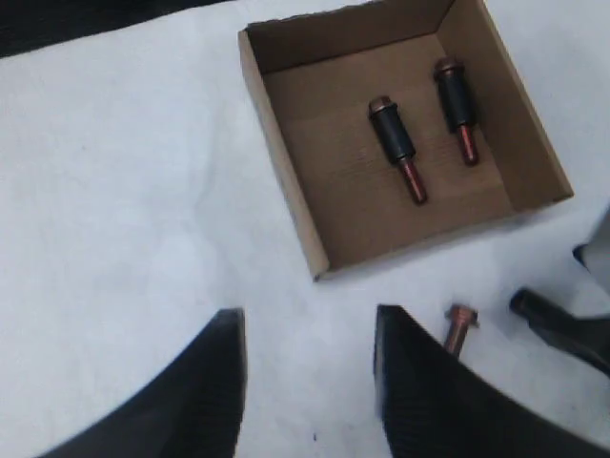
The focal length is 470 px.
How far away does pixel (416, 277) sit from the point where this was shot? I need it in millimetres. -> 299
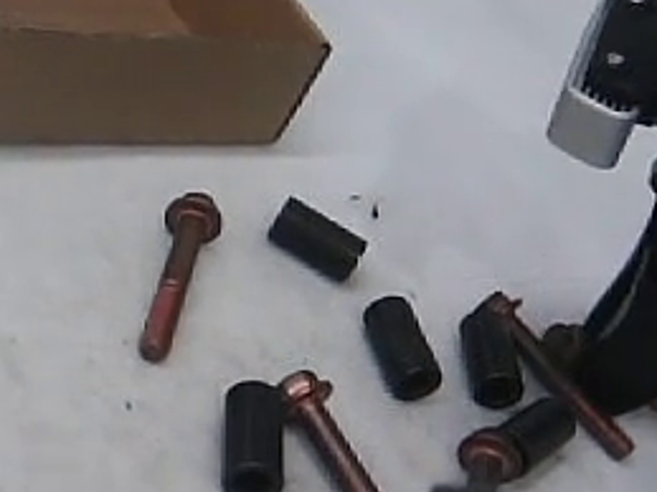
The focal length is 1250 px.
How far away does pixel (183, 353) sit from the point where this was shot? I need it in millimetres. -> 382
